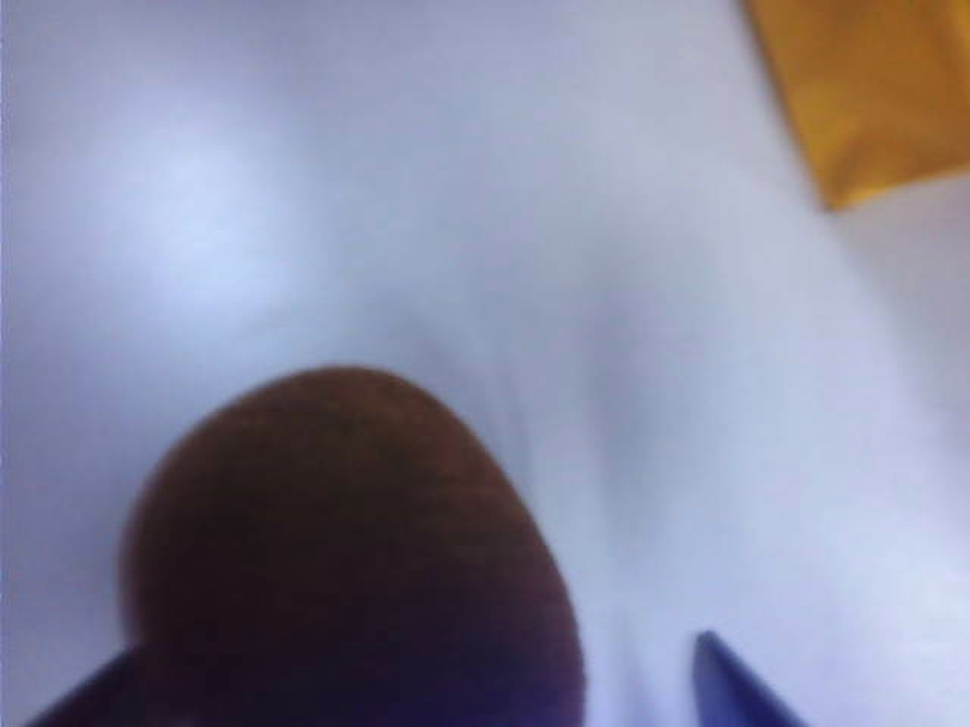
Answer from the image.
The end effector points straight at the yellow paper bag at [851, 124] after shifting 3.3 in right and 2.1 in up.
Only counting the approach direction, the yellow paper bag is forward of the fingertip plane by 3.6 in.
